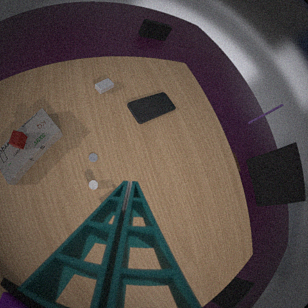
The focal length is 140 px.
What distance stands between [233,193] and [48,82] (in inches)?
27.60

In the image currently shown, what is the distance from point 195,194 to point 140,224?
6.78 inches

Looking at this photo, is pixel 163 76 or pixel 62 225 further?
pixel 163 76

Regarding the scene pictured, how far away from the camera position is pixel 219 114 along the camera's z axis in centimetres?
177.5

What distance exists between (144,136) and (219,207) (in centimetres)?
32.0

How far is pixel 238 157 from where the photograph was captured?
1.71 metres

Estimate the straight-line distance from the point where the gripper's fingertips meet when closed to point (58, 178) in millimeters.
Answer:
216

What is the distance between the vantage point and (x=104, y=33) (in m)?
1.40

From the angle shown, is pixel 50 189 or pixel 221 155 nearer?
pixel 50 189

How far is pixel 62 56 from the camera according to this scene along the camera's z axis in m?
1.04

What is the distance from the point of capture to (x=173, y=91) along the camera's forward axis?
0.44 meters

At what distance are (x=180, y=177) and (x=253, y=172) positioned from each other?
198.9 cm

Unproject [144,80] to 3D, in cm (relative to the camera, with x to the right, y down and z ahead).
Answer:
(-2.9, -23.7, 39.9)

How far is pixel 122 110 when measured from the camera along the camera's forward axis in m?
0.34

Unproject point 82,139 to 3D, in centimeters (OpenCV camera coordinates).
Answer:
(-15.9, -3.2, 27.6)

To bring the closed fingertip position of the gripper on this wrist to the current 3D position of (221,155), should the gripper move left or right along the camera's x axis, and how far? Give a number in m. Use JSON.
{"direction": "right", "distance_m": 0.260}

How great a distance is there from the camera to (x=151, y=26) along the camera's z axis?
1497mm

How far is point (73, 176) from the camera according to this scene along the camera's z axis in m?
0.25

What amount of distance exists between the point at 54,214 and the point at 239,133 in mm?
2369

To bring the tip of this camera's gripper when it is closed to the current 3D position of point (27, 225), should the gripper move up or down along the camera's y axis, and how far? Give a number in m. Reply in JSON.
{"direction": "down", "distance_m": 0.124}

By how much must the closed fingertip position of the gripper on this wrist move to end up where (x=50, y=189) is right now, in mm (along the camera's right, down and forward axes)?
(-193, 46, 107)

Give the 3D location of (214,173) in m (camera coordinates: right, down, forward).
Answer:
(0.196, 0.062, 0.411)

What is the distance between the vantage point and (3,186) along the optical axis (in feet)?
0.54

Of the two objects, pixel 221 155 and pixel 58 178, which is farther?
pixel 221 155

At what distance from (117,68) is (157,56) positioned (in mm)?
1714
